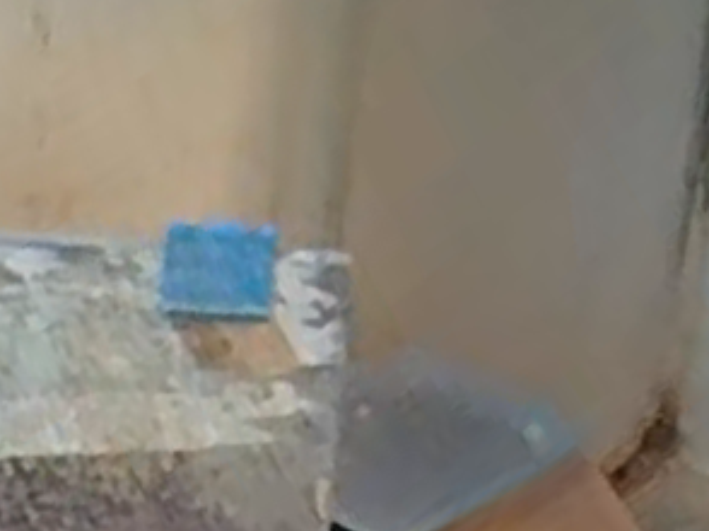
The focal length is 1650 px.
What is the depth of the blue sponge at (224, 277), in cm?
99.2
